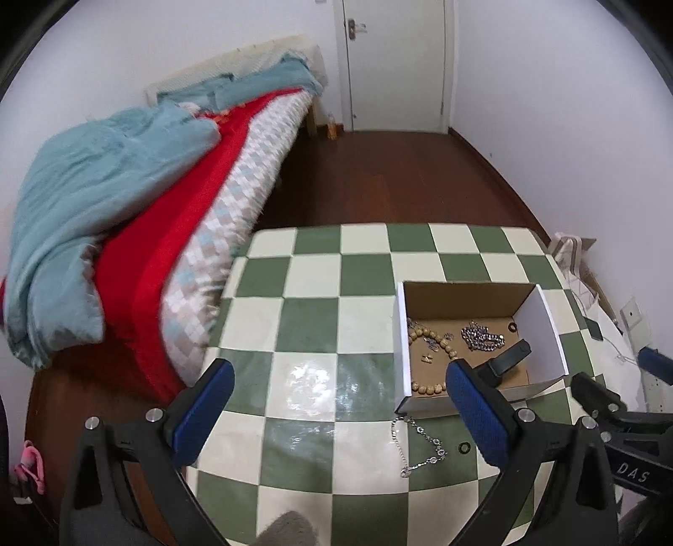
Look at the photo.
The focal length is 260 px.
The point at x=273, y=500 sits 18.7 cm from the camera.
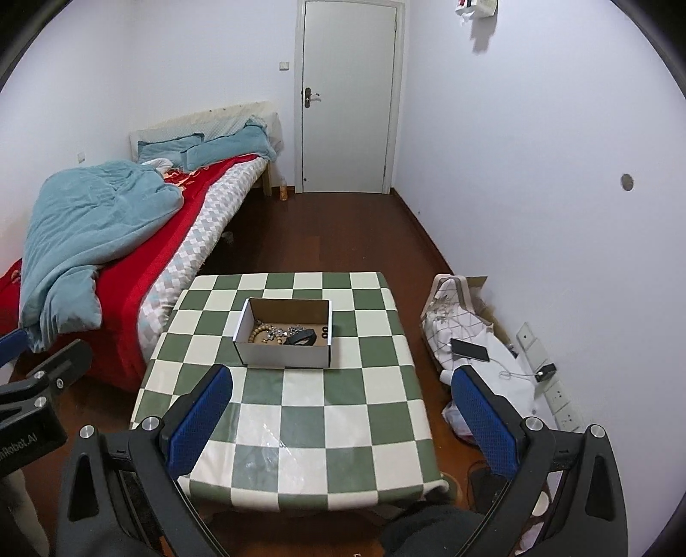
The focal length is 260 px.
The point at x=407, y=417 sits 42.8 cm from the camera.
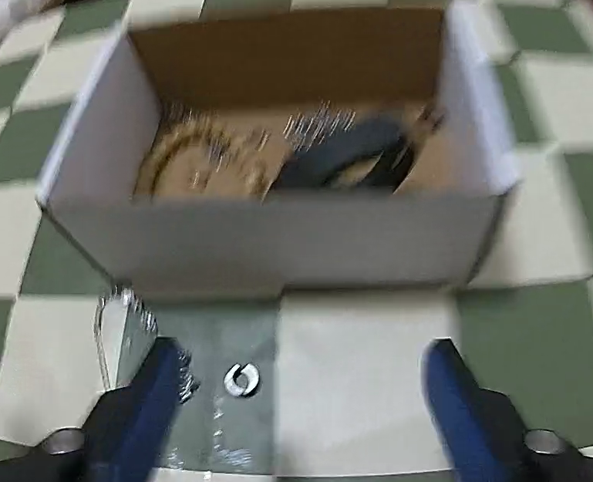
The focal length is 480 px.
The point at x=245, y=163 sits 25.9 cm from the camera.
